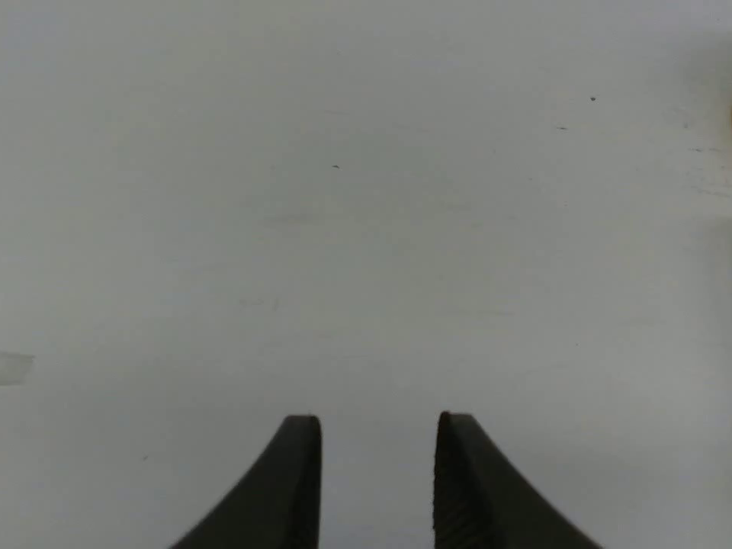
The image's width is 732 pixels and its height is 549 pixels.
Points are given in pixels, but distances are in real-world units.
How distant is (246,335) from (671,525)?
16.7cm

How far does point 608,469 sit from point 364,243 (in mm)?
142

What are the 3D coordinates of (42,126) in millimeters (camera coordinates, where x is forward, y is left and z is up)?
(361, 170, 78)

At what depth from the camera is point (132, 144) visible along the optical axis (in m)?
0.358

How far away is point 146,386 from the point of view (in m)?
0.252

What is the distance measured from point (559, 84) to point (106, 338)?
32.9 cm

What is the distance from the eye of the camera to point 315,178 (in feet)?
1.162

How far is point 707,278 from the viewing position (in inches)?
12.92

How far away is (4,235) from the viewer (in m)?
0.300

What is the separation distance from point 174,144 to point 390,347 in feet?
0.559

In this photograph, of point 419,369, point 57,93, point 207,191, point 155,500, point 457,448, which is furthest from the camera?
point 57,93

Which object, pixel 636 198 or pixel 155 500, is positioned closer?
pixel 155 500

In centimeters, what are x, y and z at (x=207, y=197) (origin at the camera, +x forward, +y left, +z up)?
(33.4, 7.7, 3.8)

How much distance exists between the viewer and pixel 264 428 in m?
0.244

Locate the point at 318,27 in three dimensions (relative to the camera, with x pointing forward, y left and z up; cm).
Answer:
(47.6, 3.3, 17.0)

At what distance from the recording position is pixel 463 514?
0.092 metres

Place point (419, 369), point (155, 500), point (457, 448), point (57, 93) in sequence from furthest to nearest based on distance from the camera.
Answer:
point (57, 93), point (419, 369), point (155, 500), point (457, 448)

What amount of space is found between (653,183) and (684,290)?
0.084 metres

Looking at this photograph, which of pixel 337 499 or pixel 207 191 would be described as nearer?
pixel 337 499

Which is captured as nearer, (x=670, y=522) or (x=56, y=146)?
(x=670, y=522)

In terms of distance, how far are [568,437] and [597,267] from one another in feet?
0.333

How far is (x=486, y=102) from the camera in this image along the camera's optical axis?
0.427 meters

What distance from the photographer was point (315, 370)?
0.265 meters
